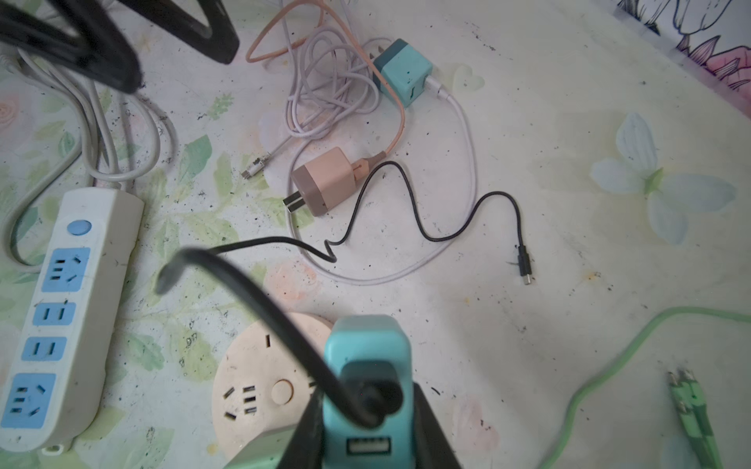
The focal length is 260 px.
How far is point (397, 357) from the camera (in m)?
0.074
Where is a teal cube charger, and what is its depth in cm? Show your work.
Pixel: (403, 65)
Edges: (390, 84), (421, 54)
Apparent size = sqrt((421 - 390)^2 + (84 - 54)^2) = 43 px
Physical size ≈ 4.1 cm
Distance from the camera = focal length * physical size / apparent size = 260 * 4.1 / 43 = 24.8 cm
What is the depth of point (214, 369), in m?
0.215
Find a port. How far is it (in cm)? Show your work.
Pixel: (361, 446)
Edges: (347, 447), (390, 445)
Apparent size = sqrt((390 - 347)^2 + (447 - 445)^2) = 43 px
Physical size ≈ 1.2 cm
Distance from the camera = focal length * physical size / apparent size = 260 * 1.2 / 43 = 7.3 cm
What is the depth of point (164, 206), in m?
0.255
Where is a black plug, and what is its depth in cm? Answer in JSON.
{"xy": [525, 266], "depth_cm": 21.6}
